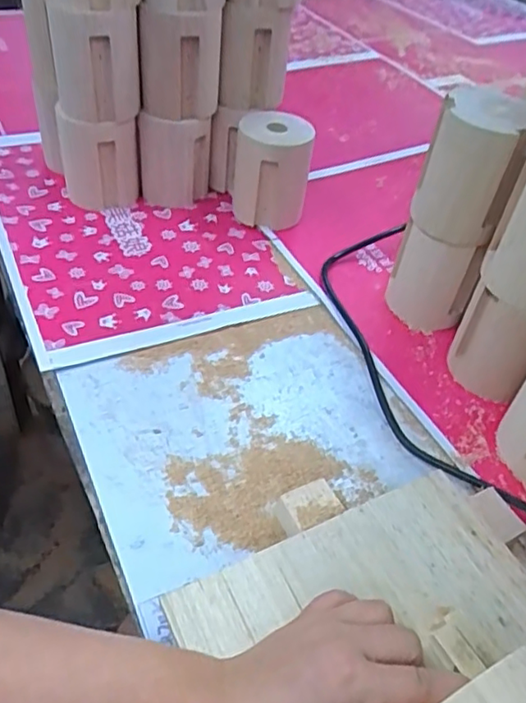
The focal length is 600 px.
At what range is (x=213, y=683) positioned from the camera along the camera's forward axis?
0.272 m

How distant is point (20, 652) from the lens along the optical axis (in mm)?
261

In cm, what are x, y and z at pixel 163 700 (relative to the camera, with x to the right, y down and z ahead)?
(-4.3, 15.3, 26.2)

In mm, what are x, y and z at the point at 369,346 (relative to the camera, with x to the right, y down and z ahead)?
(99, -4, 560)

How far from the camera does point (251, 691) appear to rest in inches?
10.44

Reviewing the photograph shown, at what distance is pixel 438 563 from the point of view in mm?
374

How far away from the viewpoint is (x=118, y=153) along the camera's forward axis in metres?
0.635

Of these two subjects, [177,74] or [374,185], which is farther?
[374,185]

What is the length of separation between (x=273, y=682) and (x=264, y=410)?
0.243 meters

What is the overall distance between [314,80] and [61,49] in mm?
562

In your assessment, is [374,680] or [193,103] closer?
[374,680]

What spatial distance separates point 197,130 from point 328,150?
242 millimetres

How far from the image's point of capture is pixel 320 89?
3.318ft

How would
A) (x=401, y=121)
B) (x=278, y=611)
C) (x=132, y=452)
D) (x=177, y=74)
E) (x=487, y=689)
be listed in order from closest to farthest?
(x=487, y=689) → (x=278, y=611) → (x=132, y=452) → (x=177, y=74) → (x=401, y=121)

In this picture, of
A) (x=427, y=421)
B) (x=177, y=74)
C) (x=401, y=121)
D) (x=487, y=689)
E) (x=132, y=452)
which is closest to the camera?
(x=487, y=689)

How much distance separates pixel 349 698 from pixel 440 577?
12.9 centimetres

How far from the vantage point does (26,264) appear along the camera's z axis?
1.903ft

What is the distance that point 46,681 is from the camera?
10.08 inches

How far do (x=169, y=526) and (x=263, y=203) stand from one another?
1.278ft

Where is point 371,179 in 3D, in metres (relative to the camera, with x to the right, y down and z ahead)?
(0.140, -0.222, 0.782)

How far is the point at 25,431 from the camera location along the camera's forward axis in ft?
4.059

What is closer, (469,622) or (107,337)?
(469,622)

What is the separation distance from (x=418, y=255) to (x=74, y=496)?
88.5cm
